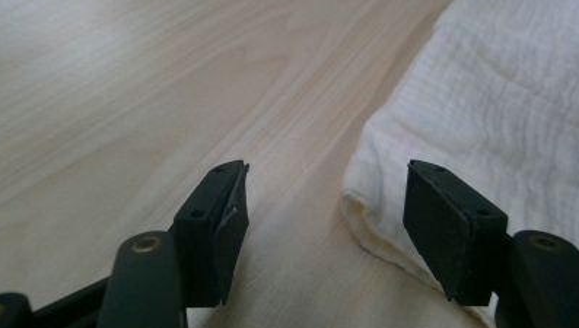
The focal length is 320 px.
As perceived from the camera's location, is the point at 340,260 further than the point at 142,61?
No

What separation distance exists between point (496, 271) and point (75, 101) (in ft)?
0.547

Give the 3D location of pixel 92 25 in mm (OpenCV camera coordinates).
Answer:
(-102, -72, 164)

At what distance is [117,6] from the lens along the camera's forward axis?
0.174m

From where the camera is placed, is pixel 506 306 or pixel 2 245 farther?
pixel 2 245

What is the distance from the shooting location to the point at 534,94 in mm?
176

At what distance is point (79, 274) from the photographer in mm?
109

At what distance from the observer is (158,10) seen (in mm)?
176

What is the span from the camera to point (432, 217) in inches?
3.24

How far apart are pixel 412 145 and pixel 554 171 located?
7.8 centimetres

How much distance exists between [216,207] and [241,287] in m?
0.051

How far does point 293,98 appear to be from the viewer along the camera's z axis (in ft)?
0.519

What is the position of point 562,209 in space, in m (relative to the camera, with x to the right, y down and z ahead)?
(0.124, 0.021, 0.140)

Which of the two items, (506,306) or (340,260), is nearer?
(506,306)

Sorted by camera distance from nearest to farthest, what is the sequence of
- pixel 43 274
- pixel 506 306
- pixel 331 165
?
pixel 506 306 → pixel 43 274 → pixel 331 165

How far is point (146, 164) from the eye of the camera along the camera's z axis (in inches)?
5.16

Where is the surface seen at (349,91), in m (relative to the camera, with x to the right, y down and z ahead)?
(0.031, -0.038, 0.166)

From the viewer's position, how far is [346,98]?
0.163 meters

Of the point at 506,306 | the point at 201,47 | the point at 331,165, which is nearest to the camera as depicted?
the point at 506,306

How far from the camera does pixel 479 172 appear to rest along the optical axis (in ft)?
0.460

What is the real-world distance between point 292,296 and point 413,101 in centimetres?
10.9

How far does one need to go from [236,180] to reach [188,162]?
0.051 metres

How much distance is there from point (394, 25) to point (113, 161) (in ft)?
0.582
